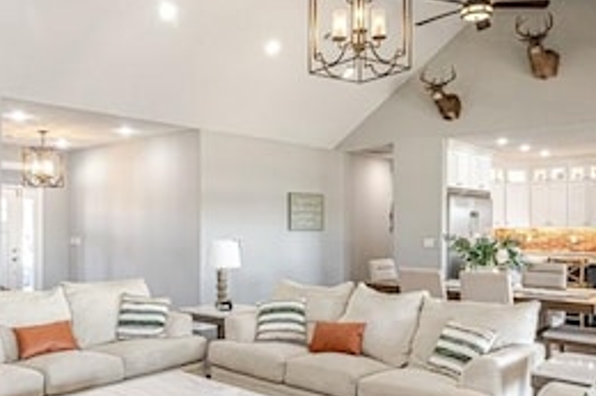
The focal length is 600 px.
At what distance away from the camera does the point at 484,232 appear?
9584 mm

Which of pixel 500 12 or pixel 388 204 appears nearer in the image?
pixel 500 12

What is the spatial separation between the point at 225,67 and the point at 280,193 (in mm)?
2373

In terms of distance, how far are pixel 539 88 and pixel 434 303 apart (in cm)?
437

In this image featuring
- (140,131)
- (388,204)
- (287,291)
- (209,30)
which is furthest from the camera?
(388,204)

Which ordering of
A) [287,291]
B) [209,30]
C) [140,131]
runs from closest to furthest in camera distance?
[287,291]
[209,30]
[140,131]

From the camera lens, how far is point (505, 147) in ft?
31.1

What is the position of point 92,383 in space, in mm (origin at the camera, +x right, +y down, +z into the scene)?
(-1434, 1289, 4017)

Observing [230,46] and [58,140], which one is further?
[58,140]

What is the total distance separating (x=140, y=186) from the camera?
26.8 ft

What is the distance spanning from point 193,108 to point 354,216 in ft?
12.7

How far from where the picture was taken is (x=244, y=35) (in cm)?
643

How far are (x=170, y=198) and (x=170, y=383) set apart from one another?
4487 mm

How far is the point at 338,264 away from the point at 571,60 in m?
4.32

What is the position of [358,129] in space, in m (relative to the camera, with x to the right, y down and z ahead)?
(0.86, -1.01, 9.20)

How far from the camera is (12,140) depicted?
336 inches

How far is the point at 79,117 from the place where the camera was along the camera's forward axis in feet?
21.9

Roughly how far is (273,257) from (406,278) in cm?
230

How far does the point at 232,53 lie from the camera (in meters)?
6.57

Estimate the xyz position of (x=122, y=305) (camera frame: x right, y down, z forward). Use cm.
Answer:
(-146, 89, 483)

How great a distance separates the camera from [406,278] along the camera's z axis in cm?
676

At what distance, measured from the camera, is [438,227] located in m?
8.32
